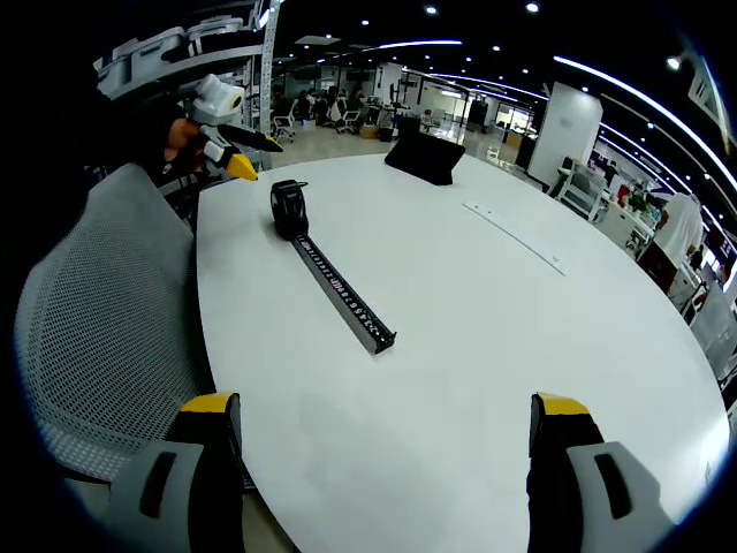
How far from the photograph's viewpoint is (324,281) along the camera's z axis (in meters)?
0.306

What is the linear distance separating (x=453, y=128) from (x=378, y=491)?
6436mm

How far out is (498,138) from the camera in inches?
193.28

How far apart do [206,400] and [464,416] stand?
8.62 inches

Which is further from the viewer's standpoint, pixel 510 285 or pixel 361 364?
pixel 510 285

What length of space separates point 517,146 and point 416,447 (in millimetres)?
6513

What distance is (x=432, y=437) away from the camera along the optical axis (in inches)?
7.44

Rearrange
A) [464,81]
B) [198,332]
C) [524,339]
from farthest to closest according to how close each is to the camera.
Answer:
[464,81]
[524,339]
[198,332]

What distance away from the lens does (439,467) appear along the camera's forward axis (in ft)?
0.548

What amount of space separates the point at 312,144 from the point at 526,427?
413.4 cm

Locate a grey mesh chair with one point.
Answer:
(93, 334)

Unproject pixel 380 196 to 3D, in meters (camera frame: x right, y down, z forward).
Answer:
(0.006, -0.198, 0.535)

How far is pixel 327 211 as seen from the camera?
45.9 cm

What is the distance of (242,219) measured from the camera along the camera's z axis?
1.371ft

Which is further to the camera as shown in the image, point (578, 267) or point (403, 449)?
point (578, 267)

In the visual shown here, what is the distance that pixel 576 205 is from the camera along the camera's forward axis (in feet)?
6.240

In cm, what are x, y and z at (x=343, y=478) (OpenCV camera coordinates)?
(-2.9, 16.3, 15.4)

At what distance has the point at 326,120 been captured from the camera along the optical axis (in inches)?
170.80
